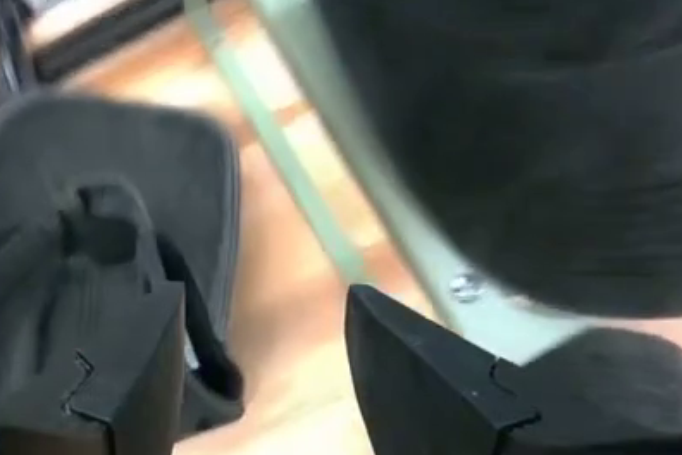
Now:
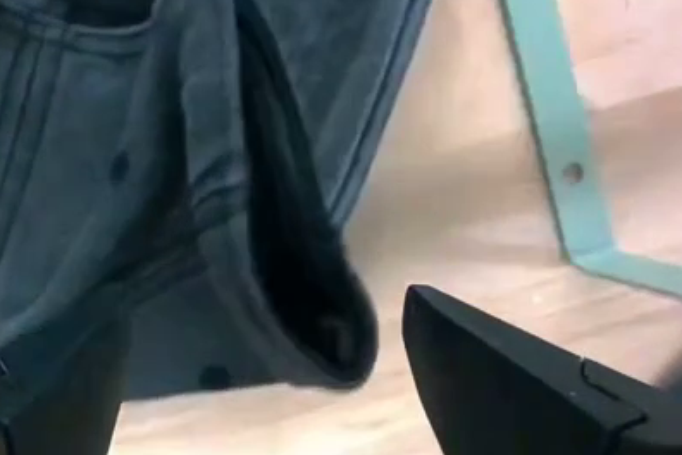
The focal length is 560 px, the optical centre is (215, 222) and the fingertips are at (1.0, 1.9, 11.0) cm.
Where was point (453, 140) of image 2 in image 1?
[273, 288]
